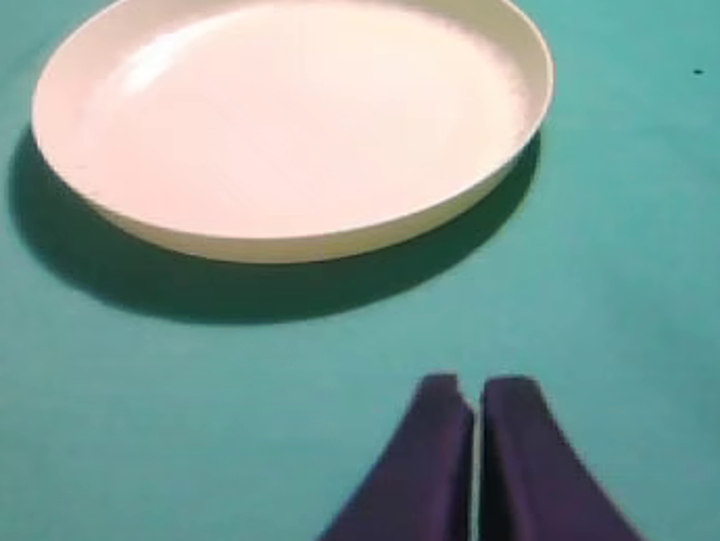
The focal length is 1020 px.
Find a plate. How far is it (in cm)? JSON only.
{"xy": [291, 103], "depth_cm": 38.5}
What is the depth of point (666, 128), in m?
0.380
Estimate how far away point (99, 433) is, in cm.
26.8
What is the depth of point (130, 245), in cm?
32.4
